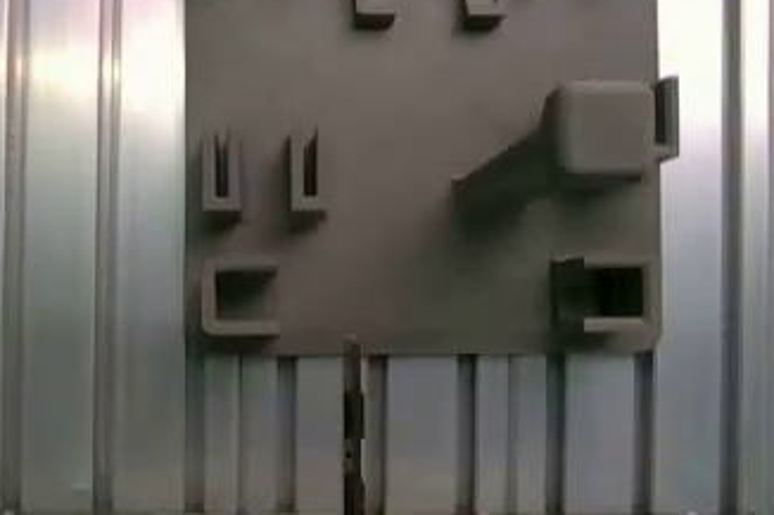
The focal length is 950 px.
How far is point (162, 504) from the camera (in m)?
0.41
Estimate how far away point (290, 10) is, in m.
0.41
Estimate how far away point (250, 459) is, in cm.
41.0
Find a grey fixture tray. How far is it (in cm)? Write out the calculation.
Pixel: (433, 122)
Edge pixels: (189, 104), (676, 99)
Apparent span = sqrt((676 - 189)^2 + (104 - 99)^2) = 487 px
Real span ≈ 20.0 cm
Distance = focal length * real span / apparent span = 950 * 20.0 / 487 = 39.0 cm
